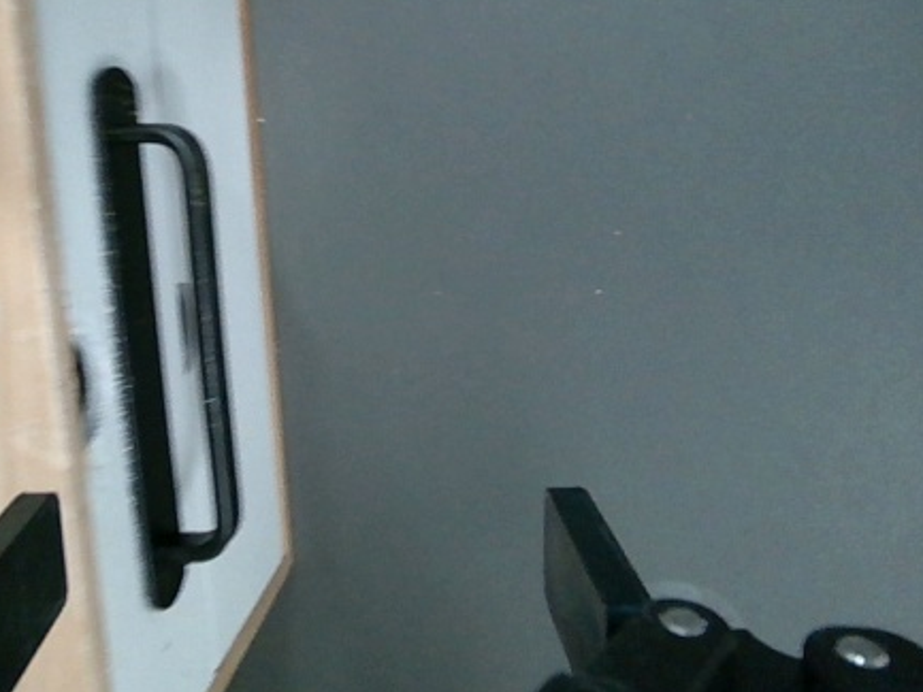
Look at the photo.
Whether the handle seen at <173, 548> is to the gripper's right. No
How far must you still advance to be level with the handle seen at <173, 548>? Measure in centimetres. Reply in plain English. 14.4 centimeters ahead.
